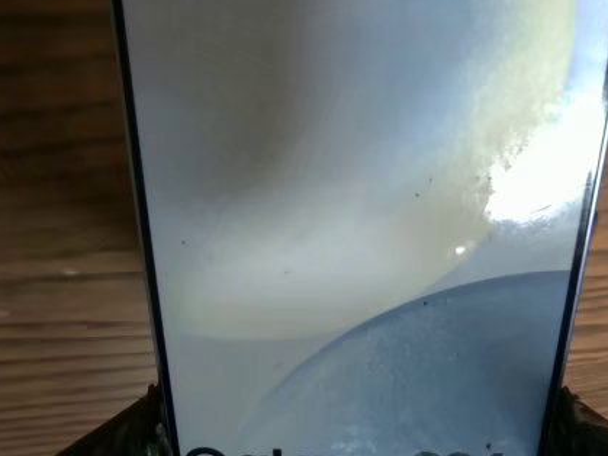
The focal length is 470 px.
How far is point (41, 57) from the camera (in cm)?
8.5
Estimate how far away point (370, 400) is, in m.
0.083
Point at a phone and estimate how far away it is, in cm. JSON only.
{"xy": [367, 129], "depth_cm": 6.7}
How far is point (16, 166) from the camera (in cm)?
9.3
